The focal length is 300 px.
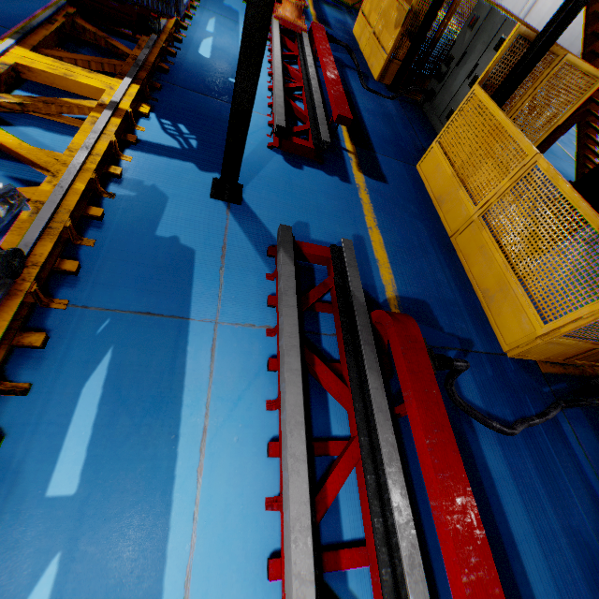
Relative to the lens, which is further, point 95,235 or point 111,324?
point 95,235

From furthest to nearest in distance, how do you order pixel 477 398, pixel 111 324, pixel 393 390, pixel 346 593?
pixel 477 398, pixel 393 390, pixel 111 324, pixel 346 593

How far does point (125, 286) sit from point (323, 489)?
86.8 inches

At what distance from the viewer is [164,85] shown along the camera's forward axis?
4.45 metres

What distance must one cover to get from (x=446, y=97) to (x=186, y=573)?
31.3 feet

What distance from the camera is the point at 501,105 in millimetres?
4883

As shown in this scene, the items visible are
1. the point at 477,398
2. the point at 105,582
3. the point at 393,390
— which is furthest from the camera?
the point at 477,398

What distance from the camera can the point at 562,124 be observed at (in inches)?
298

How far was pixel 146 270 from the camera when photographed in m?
2.68

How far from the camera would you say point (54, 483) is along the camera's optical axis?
1.73 metres

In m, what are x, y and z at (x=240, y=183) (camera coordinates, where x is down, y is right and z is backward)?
(-1.43, -0.74, -3.71)

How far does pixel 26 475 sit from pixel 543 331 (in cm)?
462

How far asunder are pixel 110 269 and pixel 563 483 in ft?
15.5

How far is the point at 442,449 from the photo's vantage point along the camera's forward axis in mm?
2008

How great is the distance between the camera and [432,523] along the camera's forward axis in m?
2.32

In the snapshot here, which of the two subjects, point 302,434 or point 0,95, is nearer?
point 302,434

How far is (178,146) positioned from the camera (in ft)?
12.4

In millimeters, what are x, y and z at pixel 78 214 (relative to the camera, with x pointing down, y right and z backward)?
(-753, -1969, -2664)

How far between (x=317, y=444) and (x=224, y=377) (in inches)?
35.0

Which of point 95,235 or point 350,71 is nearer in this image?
point 95,235

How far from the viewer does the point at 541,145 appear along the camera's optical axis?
8000 millimetres

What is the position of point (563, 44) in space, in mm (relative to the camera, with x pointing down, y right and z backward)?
(-16672, 17284, -19578)

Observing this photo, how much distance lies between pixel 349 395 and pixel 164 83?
511 centimetres
